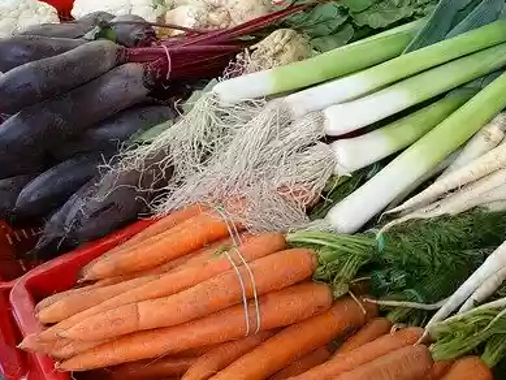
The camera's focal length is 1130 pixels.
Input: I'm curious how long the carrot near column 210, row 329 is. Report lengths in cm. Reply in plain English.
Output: Judging from the image, the carrot near column 210, row 329 is about 21.8 cm long.
